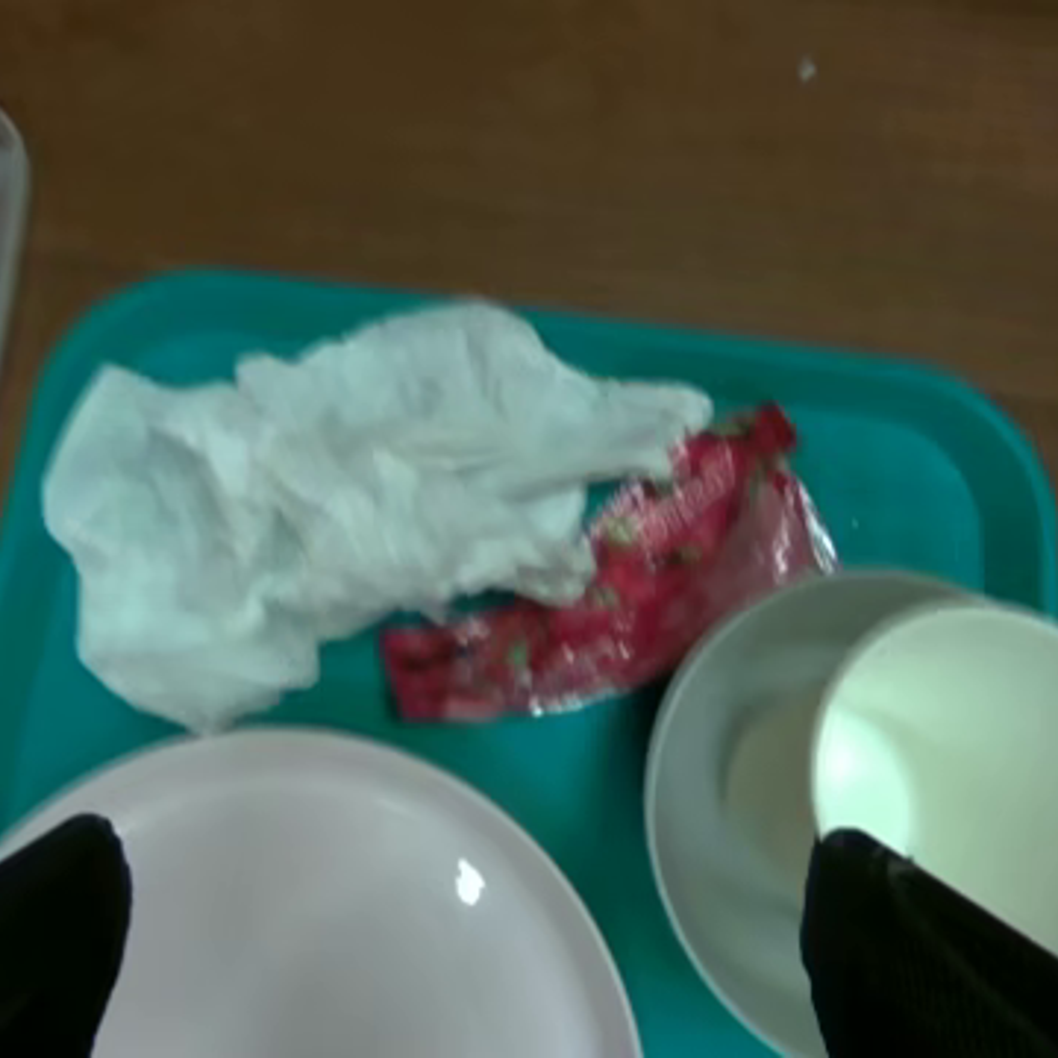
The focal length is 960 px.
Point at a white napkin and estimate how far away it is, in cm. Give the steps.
Position in the image: (339, 489)
Opposite edges: (77, 563), (664, 456)
Size in pixels = √((664 - 77)² + (563 - 456)²) = 597 px
Physical size ≈ 16.7 cm
Distance from the camera = focal length · physical size / size in pixels = 960 · 16.7 / 597 = 26.9 cm
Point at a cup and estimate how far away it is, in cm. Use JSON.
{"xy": [980, 747], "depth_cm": 19.0}
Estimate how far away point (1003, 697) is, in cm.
19.2
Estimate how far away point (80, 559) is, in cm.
26.9
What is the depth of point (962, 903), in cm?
7.5
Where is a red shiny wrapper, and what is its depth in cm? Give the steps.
Position in the image: (712, 533)
Opposite edges: (421, 719), (797, 479)
Size in pixels = √((797 - 421)² + (719 - 479)²) = 446 px
Physical size ≈ 12.1 cm
Distance from the camera = focal length · physical size / size in pixels = 960 · 12.1 / 446 = 26.0 cm
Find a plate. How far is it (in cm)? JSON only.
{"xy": [360, 927], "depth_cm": 25.3}
